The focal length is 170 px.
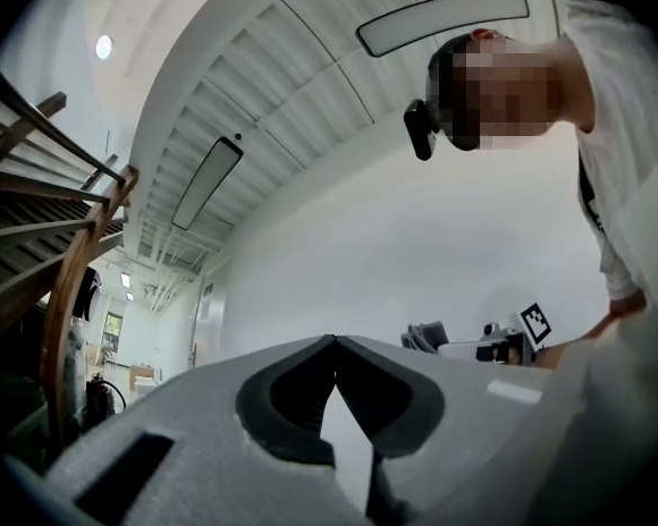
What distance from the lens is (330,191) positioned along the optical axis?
1.115 m

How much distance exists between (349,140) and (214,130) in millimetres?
1190

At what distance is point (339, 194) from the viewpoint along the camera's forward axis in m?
1.041

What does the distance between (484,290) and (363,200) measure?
71.4 cm

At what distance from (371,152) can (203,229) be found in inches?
86.91

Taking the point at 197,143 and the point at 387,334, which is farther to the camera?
the point at 197,143

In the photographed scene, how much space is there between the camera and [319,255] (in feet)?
3.092

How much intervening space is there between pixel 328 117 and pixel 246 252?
1.415m

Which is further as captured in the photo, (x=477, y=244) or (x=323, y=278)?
(x=323, y=278)

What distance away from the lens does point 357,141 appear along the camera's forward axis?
117.4 centimetres

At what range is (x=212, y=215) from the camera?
1.971 metres

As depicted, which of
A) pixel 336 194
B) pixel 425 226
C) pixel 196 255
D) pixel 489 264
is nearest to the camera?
pixel 489 264

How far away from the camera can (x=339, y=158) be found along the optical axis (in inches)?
47.97

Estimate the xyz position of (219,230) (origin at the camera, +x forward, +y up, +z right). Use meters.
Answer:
(2.222, 0.453, -1.590)

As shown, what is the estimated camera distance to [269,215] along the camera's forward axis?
156.1 centimetres

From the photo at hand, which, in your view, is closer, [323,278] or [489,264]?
[489,264]

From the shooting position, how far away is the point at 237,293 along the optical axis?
1388 millimetres

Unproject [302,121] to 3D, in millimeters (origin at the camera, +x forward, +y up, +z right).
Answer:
(1142, 1157, -227)

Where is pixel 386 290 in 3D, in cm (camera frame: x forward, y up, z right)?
(64.6, -11.0, 22.3)

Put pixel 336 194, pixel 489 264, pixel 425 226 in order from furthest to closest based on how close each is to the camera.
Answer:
pixel 336 194
pixel 425 226
pixel 489 264

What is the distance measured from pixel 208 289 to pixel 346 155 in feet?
7.320

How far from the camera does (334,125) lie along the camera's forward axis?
46.61 inches

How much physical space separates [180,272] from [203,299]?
3.728 ft
